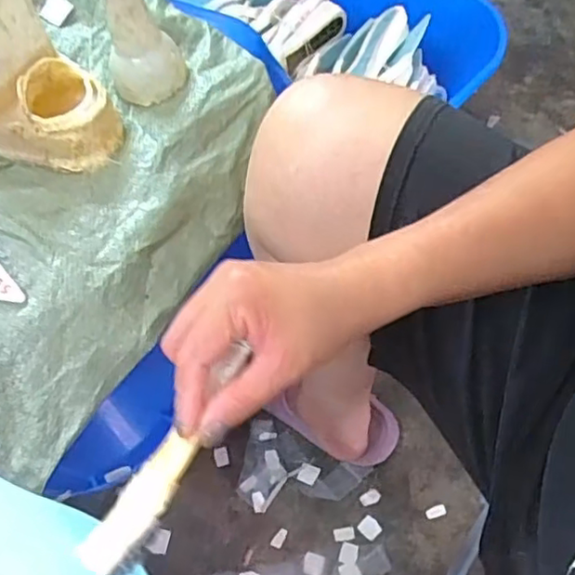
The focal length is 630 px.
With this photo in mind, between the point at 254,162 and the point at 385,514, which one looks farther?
the point at 385,514

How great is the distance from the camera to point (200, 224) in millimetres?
591

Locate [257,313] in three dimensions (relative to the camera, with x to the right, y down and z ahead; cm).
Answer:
(-1.5, 1.4, 31.8)

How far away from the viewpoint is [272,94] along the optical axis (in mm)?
647

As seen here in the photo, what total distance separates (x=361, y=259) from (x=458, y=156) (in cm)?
17.3

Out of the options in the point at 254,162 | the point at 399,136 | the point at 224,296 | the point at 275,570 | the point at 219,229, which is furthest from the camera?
the point at 275,570

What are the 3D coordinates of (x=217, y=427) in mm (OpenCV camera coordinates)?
(-37, 74, 326)

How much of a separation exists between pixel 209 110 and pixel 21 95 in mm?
161

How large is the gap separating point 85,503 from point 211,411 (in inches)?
13.79

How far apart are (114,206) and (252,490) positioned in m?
0.444

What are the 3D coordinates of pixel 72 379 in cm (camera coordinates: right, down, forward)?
(-18.1, 7.8, 52.3)

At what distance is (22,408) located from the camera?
514 mm

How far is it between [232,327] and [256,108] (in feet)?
1.230

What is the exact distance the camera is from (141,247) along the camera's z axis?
553 millimetres

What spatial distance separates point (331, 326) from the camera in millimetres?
335

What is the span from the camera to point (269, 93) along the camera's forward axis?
64.5cm

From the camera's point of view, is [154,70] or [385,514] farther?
[385,514]

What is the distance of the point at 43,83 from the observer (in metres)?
0.589

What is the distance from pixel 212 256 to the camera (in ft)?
1.959

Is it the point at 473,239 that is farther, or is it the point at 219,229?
the point at 219,229

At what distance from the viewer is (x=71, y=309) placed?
530mm

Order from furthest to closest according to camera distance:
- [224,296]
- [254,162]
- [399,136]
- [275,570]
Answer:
[275,570], [254,162], [399,136], [224,296]

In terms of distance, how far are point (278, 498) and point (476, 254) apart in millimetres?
572
